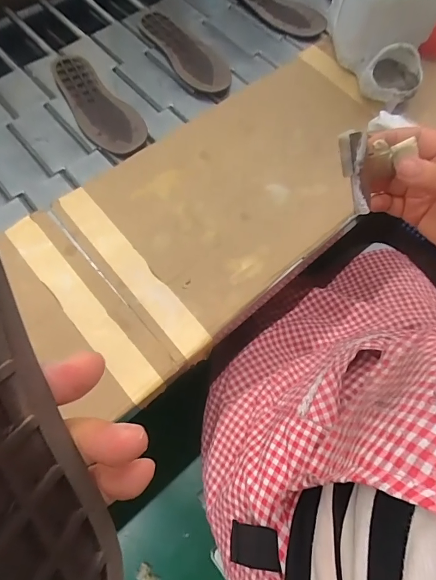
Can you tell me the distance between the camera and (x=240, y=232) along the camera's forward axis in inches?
17.29

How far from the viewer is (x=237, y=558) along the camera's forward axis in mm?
331

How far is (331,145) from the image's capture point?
49.4 centimetres

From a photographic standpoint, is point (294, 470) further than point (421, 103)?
No

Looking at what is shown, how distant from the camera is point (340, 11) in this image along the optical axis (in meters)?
0.62

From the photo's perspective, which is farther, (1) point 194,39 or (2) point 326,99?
(1) point 194,39

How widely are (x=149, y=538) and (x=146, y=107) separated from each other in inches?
36.77

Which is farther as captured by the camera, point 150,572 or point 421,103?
point 150,572

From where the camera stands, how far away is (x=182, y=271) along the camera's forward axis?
416 mm

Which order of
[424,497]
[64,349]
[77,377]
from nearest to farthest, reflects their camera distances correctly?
[77,377]
[424,497]
[64,349]

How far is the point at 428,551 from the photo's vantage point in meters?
0.15

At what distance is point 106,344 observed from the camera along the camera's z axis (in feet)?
1.26

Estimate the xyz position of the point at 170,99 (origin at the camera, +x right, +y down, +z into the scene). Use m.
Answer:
(-0.071, -0.288, 0.579)

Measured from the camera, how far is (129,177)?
46.9 cm

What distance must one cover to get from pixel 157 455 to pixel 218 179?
0.72m

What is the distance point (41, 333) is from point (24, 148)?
296 mm

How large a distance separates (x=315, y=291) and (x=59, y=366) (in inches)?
18.84

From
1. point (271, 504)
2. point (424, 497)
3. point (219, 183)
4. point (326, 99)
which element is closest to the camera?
point (424, 497)

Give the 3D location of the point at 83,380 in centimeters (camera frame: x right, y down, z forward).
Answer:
(-4.8, 3.2, 13.6)

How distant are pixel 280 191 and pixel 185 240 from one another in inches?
5.20

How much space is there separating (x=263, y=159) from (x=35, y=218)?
0.922 ft

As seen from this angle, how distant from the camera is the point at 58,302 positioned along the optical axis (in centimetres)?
40.1

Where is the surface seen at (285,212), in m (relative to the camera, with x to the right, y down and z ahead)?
(0.079, -0.092, 0.452)
